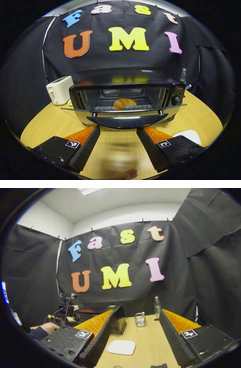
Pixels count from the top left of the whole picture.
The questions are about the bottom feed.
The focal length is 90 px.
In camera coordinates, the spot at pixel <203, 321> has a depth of 55.2 cm.
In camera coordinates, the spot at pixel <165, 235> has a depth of 101.4 cm.
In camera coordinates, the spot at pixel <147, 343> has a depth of 34.9 cm.
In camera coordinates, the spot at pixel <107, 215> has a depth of 194.7 cm.
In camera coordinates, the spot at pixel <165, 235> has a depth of 101.2 cm.
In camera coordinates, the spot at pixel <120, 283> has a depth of 107.3 cm.
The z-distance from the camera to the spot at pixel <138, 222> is 120.4 cm.
